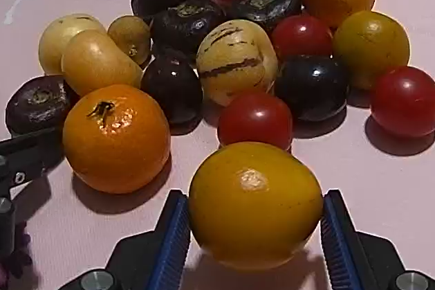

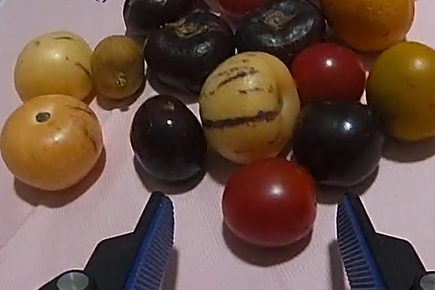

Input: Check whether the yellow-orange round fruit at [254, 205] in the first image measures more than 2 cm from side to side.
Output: Yes
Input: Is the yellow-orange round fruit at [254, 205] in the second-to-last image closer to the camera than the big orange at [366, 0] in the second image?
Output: Yes
